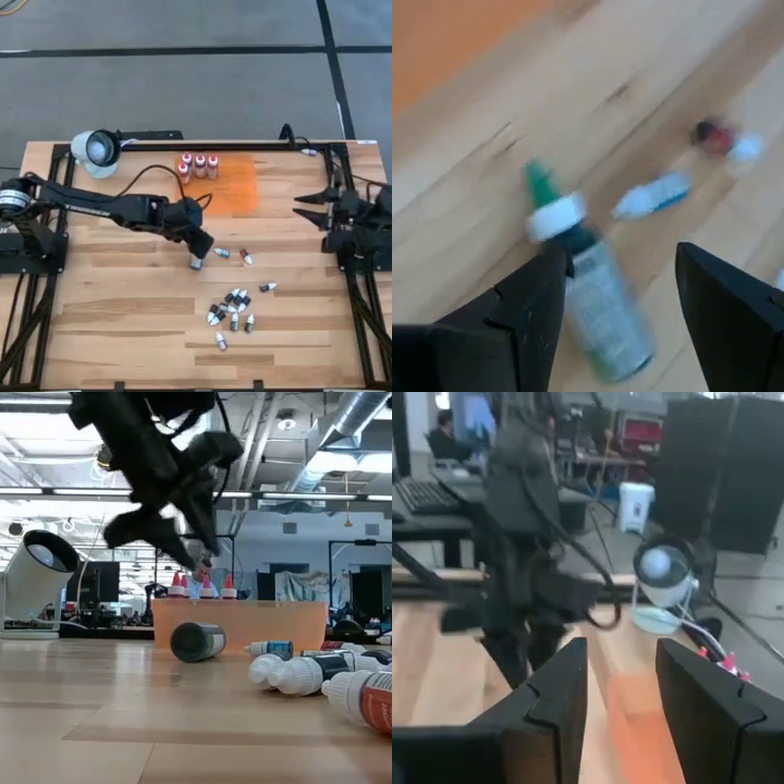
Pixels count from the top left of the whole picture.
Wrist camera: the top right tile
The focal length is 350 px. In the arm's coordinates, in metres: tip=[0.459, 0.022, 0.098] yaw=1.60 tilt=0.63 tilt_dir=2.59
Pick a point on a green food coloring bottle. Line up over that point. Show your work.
Green food coloring bottle: at (600, 305)
Spot straight below the gripper: (545, 259)
Error right in the image ≈ 0.019 m
Error up in the image ≈ -0.022 m
Image right, in the arm's axes = (cos(yaw), sin(yaw)) = (cos(1.60), sin(1.60)) = (-0.029, 1.000)
Image up, in the arm's axes = (-sin(yaw), cos(yaw)) = (-1.000, -0.029)
Move = error right × image right + error up × image up = 0.019 × (-0.029, 1.000) + (-0.022) × (-1.000, -0.029) = (0.021, 0.020) m
Goal = tip + move = (0.459, 0.022) + (0.021, 0.020) = (0.480, 0.042) m
Length of the move = √(0.021² + 0.020²) = 0.029 m
Lined up to begin with (within 0.02 m)? 0.029 ≥ 0.02, so no
